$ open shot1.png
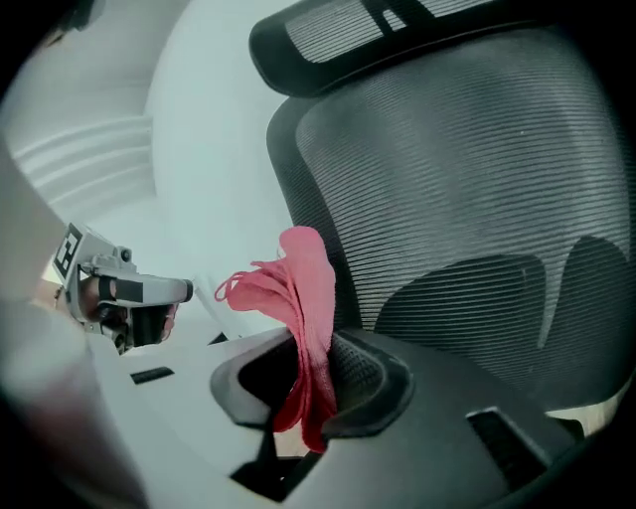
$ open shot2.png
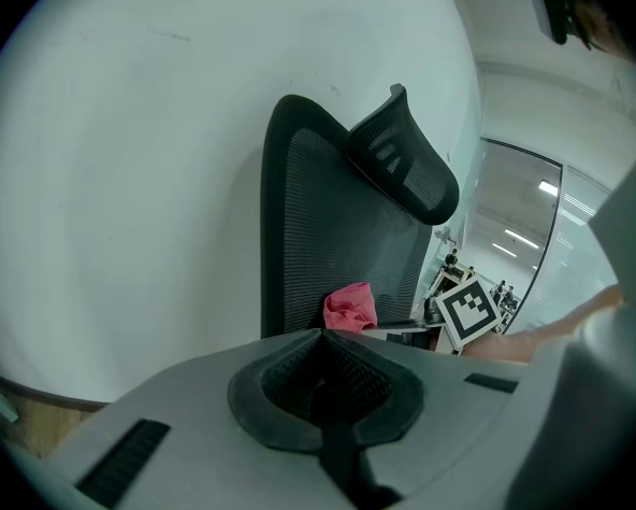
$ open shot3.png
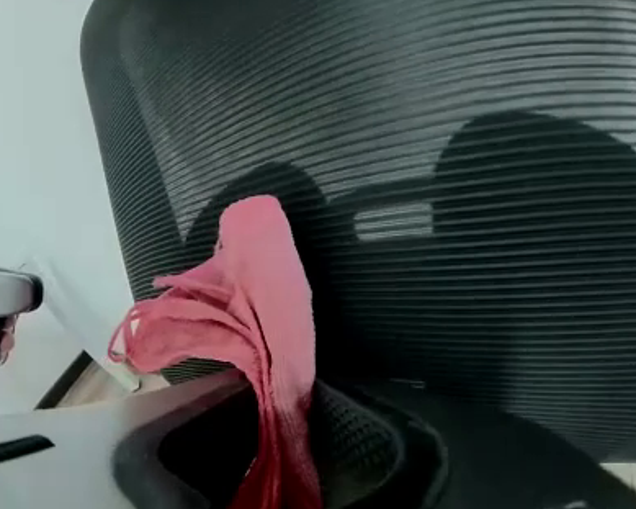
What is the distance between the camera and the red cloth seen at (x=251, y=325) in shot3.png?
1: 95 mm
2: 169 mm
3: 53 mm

1

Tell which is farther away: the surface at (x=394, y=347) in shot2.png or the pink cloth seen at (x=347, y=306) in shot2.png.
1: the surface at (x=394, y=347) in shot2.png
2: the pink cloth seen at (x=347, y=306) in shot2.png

2

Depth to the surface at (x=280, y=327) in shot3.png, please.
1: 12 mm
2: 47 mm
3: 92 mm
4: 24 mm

3

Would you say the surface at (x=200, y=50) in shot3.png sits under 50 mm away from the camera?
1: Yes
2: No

2

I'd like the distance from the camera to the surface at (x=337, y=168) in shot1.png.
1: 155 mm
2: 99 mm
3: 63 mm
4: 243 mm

1

